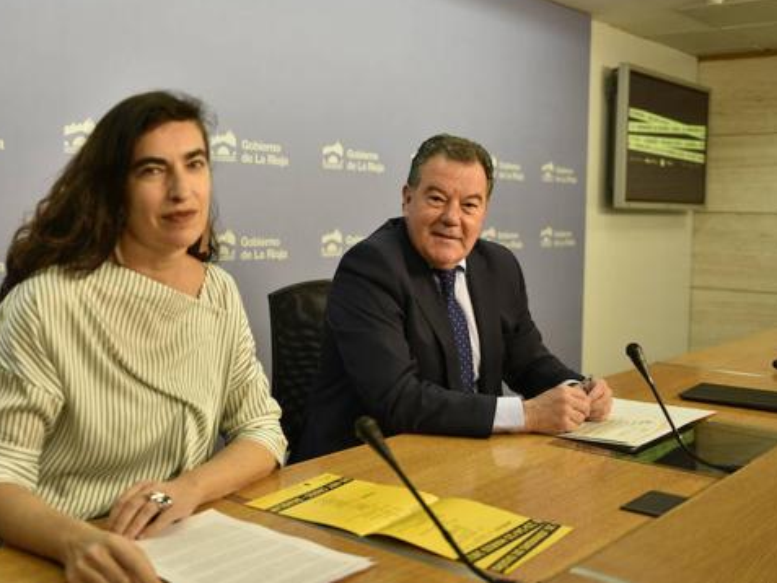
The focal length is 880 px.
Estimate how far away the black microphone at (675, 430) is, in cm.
172.4
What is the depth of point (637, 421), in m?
1.873
